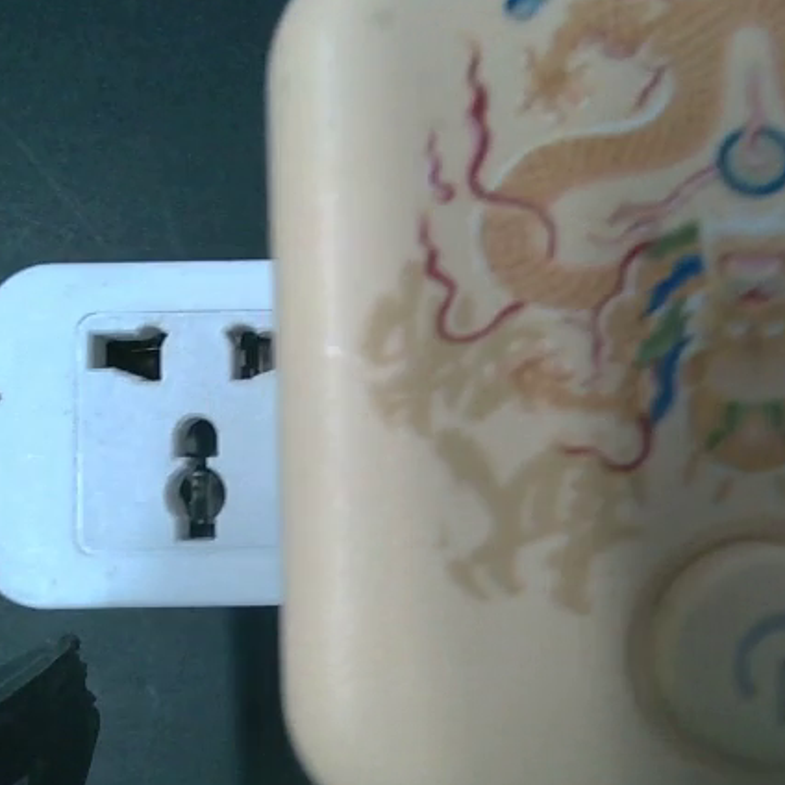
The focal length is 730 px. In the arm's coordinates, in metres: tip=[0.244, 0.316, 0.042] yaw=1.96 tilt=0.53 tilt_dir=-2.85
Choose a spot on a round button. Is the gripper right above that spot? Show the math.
Round button: pixel (769, 639)
Where the gripper would land: (426, 682)
Error right in the image ~ 0.017 m
Error up in the image ~ 0.017 m
Image right, in the arm's axes = (cos(yaw), sin(yaw)) = (cos(1.96), sin(1.96)) = (-0.379, 0.925)
Image up, in the arm's axes = (-sin(yaw), cos(yaw)) = (-0.925, -0.379)
Move = error right * image right + error up * image up = 0.017 * (-0.379, 0.925) + 0.017 * (-0.925, -0.379) = (-0.022, 0.009) m
Goal = tip + move = (0.244, 0.316) + (-0.022, 0.009) = (0.222, 0.325) m
Length of the move = sqrt((-0.022)**2 + 0.009**2) = 0.024 m
Lined up (within 0.02 m)? 0.024 >= 0.02, so no
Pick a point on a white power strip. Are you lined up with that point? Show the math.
White power strip: pixel (106, 358)
Where the gripper would land: (426, 682)
Error right in the image ~ -0.047 m
Error up in the image ~ 0.044 m
Image right, in the arm's axes = (cos(yaw), sin(yaw)) = (cos(1.96), sin(1.96)) = (-0.379, 0.925)
Image up, in the arm's axes = (-sin(yaw), cos(yaw)) = (-0.925, -0.379)
Move = error right * image right + error up * image up = -0.047 * (-0.379, 0.925) + 0.044 * (-0.925, -0.379) = (-0.023, -0.060) m
Goal = tip + move = (0.244, 0.316) + (-0.023, -0.060) = (0.221, 0.256) m
Length of the move = sqrt((-0.023)**2 + (-0.060)**2) = 0.064 m
Lined up (within 0.02 m)? 0.064 >= 0.02, so no
